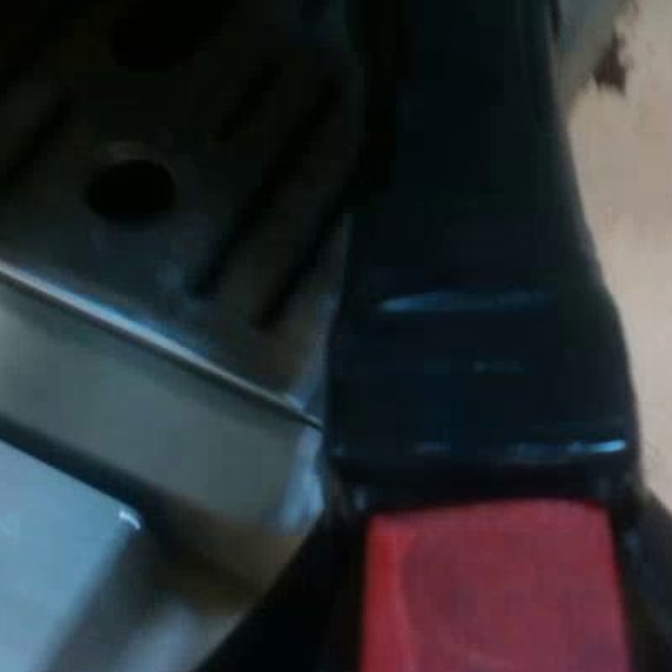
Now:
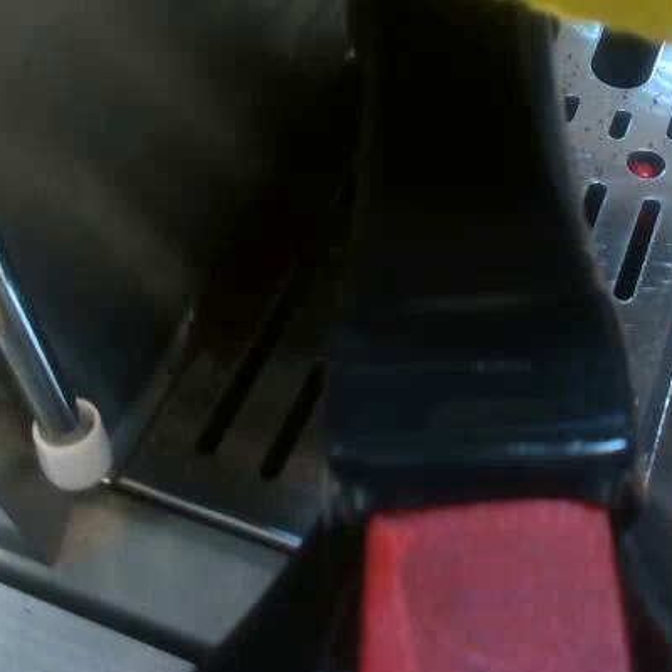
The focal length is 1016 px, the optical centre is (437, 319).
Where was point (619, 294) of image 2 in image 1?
hidden
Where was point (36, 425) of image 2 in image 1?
out of view
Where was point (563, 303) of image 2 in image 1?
moved
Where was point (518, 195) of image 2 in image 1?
moved
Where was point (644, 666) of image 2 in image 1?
on the gripper
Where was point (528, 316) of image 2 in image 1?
moved
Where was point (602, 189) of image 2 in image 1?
out of view
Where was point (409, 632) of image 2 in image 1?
moved
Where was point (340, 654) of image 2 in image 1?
on the gripper
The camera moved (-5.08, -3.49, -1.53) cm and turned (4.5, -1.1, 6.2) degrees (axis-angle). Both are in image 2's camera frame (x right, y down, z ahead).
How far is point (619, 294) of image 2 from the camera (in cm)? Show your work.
Match in image 1: hidden, so can't triangulate
Depth ≈ 26.5 cm
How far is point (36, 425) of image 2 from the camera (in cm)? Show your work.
Match in image 1: out of view, so can't triangulate
Depth ≈ 19.0 cm
